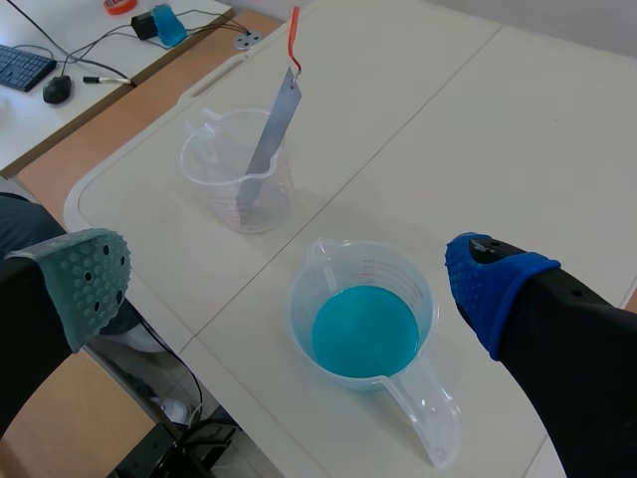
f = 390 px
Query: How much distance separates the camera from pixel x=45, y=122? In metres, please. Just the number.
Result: 0.883
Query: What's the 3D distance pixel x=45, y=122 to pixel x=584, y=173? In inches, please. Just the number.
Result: 41.3
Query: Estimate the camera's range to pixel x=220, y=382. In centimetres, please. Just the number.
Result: 31.3
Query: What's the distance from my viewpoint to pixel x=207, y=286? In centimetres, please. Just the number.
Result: 36.1
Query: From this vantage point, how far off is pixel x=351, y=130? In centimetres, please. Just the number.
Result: 43.7
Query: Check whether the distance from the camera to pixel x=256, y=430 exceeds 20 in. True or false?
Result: false
